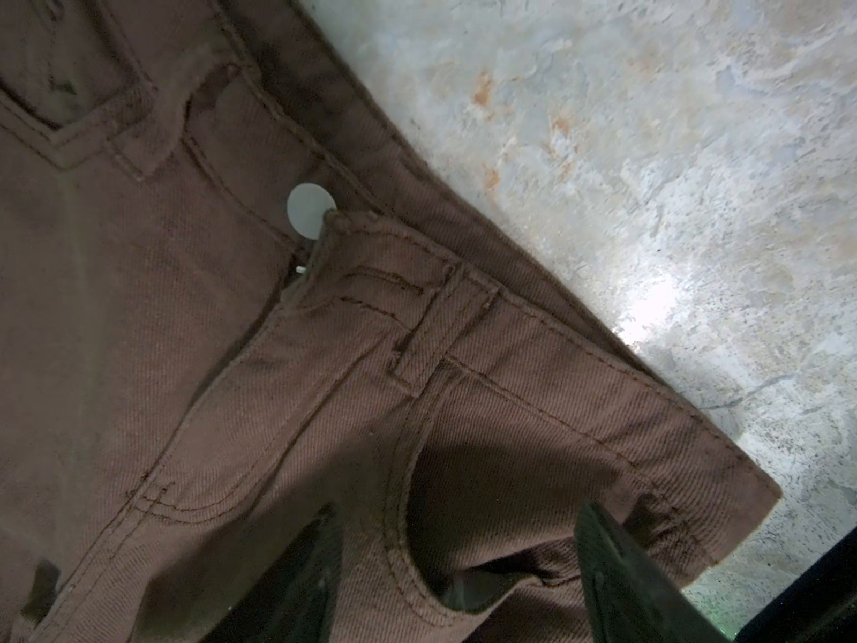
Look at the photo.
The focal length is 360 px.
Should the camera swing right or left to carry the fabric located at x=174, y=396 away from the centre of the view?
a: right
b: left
a
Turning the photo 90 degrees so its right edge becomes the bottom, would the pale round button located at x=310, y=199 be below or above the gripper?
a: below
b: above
b
